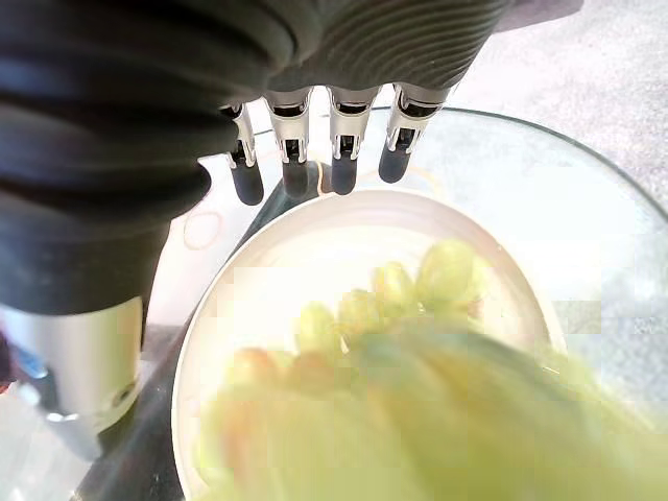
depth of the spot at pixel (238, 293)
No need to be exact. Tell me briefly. The spot at pixel (238, 293) has a depth from the camera of 23 cm.
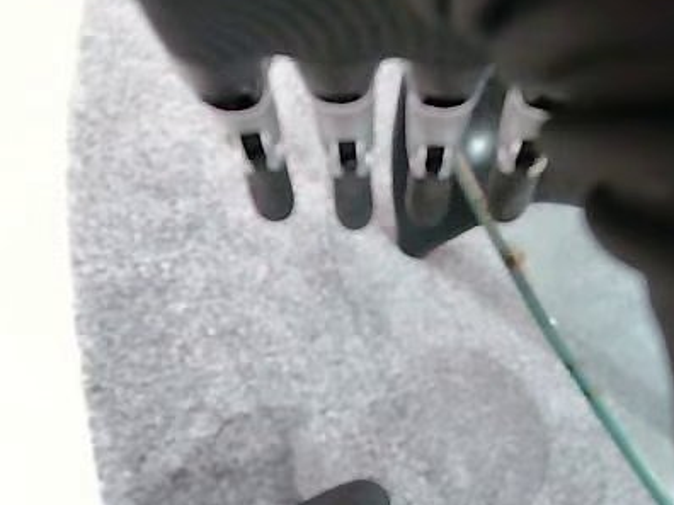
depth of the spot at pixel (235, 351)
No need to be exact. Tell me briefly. The spot at pixel (235, 351) has a depth from the camera of 65 cm.
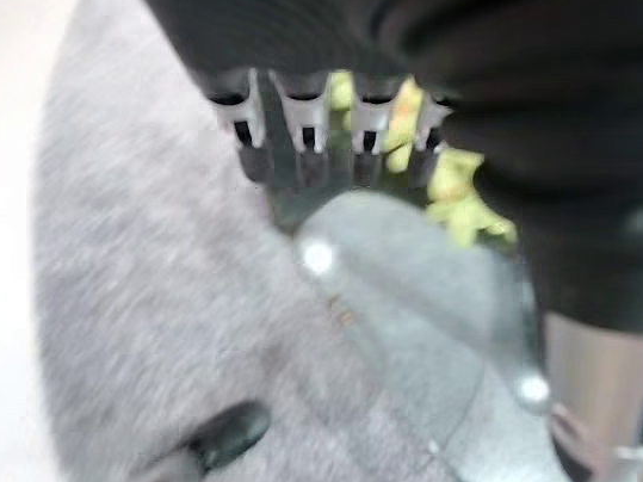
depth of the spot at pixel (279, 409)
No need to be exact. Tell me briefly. The spot at pixel (279, 409) has a depth from the camera of 61 cm.
